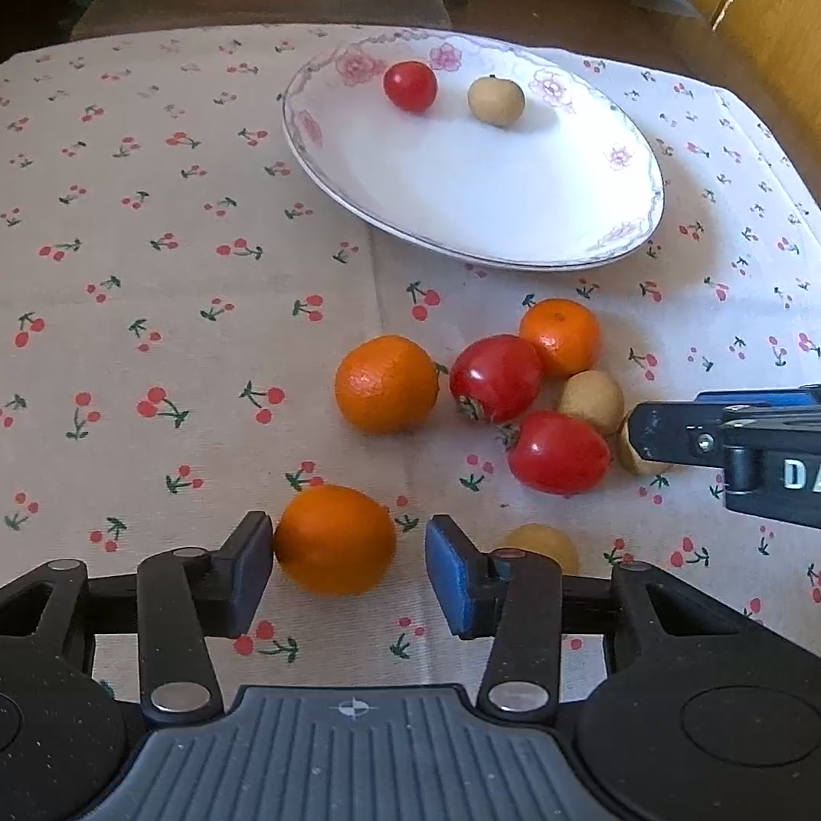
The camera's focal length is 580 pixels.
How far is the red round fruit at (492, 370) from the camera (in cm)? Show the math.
Physical span ≈ 2.9 cm
Endpoints: (476, 340), (517, 414)
Span in pixels = √((517 - 476)² + (414 - 340)²) = 85 px
Depth = focal length × physical span / span in pixels = 580 × 2.9 / 85 = 19.8 cm
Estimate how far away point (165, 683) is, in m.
0.063
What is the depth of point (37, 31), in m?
0.429
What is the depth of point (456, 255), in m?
0.201
